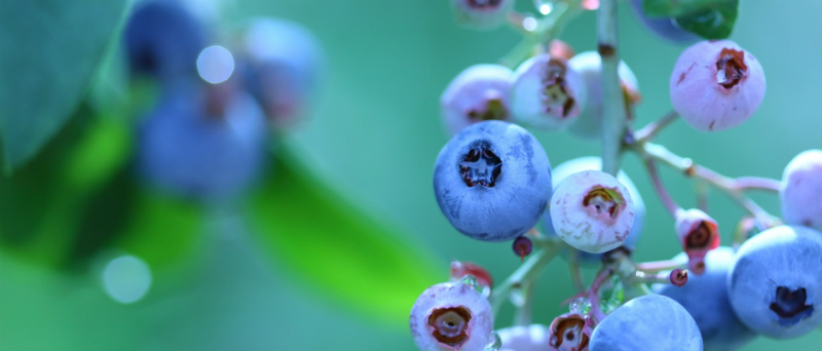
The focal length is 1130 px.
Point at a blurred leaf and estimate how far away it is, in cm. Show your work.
Location: (340, 243)
Endpoints: (262, 188), (414, 299)
Size in pixels = √((414 - 262)² + (299 - 188)²) = 188 px
True size ≈ 2.7 cm
Depth = focal length · true size / size in pixels = 1130 · 2.7 / 188 = 16.2 cm
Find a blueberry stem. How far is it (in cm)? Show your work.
Location: (713, 179)
Endpoints: (634, 144), (778, 220)
Size in pixels = √((778 - 634)² + (220 - 144)²) = 163 px
True size ≈ 1.6 cm
Depth = focal length · true size / size in pixels = 1130 · 1.6 / 163 = 11.1 cm
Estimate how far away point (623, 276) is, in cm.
10.5
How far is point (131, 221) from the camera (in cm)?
15.4
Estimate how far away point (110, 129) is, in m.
0.148
